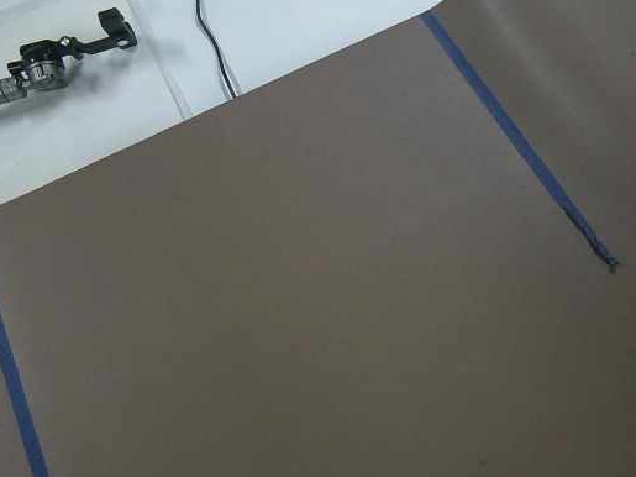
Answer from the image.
point x=124, y=247 depth estimate - 0.428 m
camera-to-point x=626, y=72 distance - 0.454 m
dist point x=626, y=72 to point x=445, y=334 - 0.256 m
point x=445, y=334 distance from viewpoint - 0.389 m
